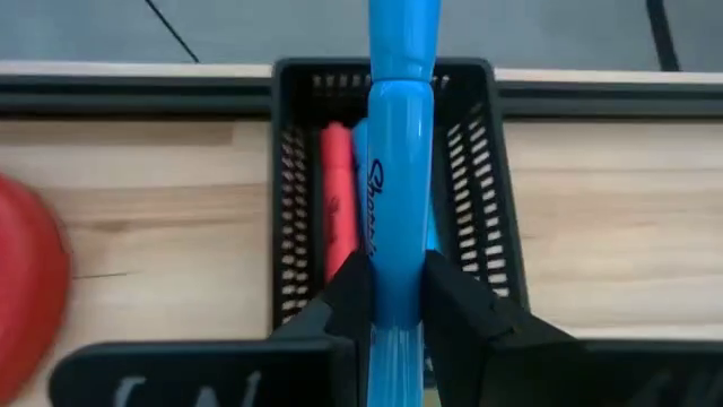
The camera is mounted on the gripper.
> Compute the depth of the blue marker at 398,170 in camera coordinates. In inches, please. Leave out the unit.
3.5
> Say the depth of the red marker at 337,193. In inches, please. Leave out the unit.
8.3
> In the actual world, the blue marker at 398,170 is how far from the red marker at 337,193? In inches, please. Leave out the unit.
4.9
> What depth would a depth sensor at the camera report for the spot at pixel 67,332? In inches, please. Leave out the unit.
7.9
